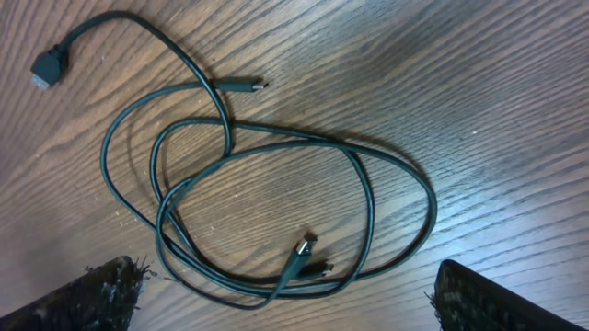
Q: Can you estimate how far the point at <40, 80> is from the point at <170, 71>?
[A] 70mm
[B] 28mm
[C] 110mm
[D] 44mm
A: [C]
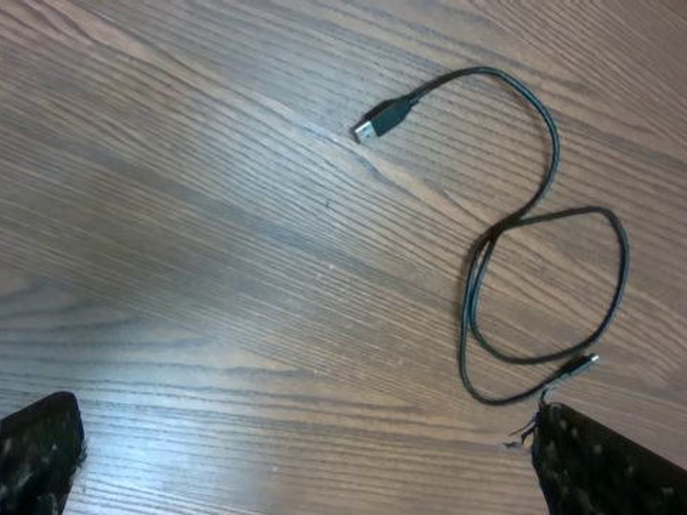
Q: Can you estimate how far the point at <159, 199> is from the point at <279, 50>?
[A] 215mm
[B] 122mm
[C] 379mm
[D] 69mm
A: [B]
